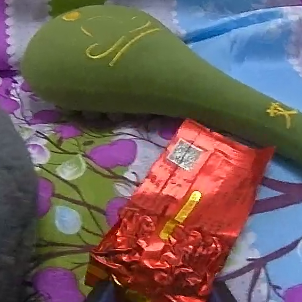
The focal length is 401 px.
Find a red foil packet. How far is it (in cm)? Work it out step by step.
Pixel: (182, 226)
Edges: (132, 195), (234, 245)
Size in the image = sqrt((234 - 132)^2 + (245 - 195)^2) = 114 px
Real size ≈ 4.7 cm
Depth = focal length * real size / size in the image = 401 * 4.7 / 114 = 16.5 cm
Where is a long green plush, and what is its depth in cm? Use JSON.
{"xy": [269, 119], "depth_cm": 20.3}
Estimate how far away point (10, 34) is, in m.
0.276
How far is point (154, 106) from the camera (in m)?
0.224
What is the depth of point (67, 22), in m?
0.242
